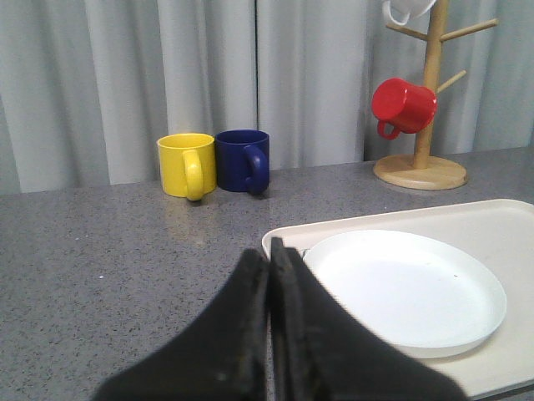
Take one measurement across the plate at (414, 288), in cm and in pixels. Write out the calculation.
Actual size ≈ 18.1 cm
Edges: (330, 237), (488, 336)
Size in pixels = sqrt((488 - 330)^2 + (336 - 237)^2) = 186 px
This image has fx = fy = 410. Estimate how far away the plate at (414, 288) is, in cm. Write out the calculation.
Depth = focal length * actual size / size in pixels = 410 * 18.1 / 186 = 39.9 cm
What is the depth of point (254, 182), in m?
0.613
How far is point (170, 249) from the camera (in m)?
0.488
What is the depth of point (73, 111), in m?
0.672
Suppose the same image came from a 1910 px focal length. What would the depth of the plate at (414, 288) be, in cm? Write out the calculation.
Depth = focal length * actual size / size in pixels = 1910 * 18.1 / 186 = 185.9 cm
